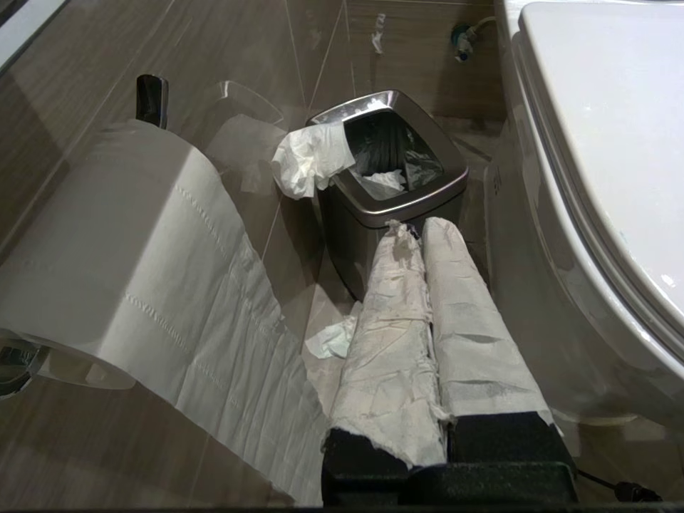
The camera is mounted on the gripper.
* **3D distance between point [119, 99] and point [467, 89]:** 895 millimeters
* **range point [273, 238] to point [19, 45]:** 398 millimeters
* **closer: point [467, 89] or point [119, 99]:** point [119, 99]
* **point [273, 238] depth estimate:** 610 millimeters
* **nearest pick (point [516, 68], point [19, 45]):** point [19, 45]
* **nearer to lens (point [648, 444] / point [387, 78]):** point [648, 444]
